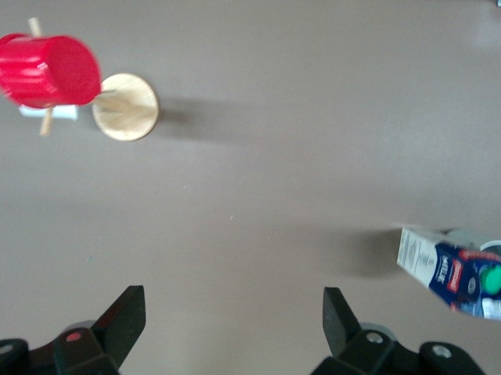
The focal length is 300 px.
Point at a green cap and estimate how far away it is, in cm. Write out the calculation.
Position in the image: (489, 285)
Edge pixels: (490, 268), (490, 294)
Size in pixels = 294 − 268 = 26 px
Physical size ≈ 3.3 cm
Depth = focal length × physical size ÷ size in pixels = 300 × 3.3 ÷ 26 = 38.1 cm
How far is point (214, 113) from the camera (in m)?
0.573
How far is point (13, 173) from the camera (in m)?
0.604
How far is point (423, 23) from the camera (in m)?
0.537
